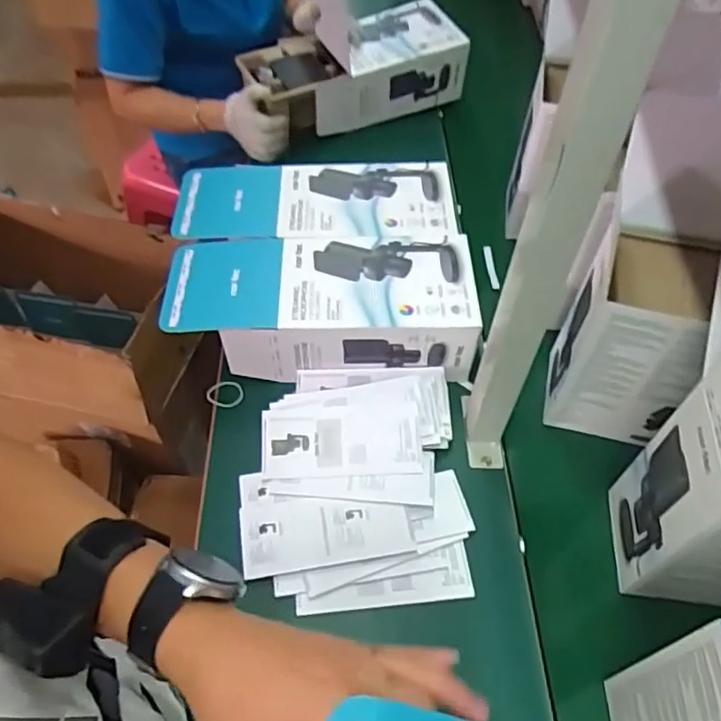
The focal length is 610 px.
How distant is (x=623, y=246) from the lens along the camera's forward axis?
2.100 ft

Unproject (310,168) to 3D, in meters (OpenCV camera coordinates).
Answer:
(-0.071, -0.274, 0.871)

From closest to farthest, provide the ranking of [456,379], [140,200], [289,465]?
1. [289,465]
2. [456,379]
3. [140,200]

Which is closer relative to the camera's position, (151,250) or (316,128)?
(316,128)

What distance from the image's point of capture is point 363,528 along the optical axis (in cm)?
66.0

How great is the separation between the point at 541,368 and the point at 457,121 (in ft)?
1.833

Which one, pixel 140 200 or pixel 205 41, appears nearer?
pixel 205 41

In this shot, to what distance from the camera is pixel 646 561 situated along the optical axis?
23.27 inches

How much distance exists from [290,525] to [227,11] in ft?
3.007

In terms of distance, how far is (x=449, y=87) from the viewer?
1.159 meters

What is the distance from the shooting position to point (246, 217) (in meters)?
0.814

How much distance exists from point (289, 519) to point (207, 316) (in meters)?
0.247

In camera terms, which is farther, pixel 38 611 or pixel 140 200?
pixel 140 200

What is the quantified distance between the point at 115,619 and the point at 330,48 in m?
1.031

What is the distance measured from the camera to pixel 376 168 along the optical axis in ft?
2.844

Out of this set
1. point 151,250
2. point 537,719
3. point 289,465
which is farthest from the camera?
point 151,250

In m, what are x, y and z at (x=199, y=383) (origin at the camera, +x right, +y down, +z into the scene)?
(-0.334, 0.047, 1.267)

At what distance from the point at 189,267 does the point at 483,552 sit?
48.2cm

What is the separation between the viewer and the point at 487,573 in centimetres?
63.8

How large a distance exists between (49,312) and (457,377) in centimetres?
104.0

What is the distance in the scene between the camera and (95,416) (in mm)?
1172

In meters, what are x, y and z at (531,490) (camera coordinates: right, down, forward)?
(0.246, 0.188, 0.879)

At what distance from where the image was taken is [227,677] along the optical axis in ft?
0.982
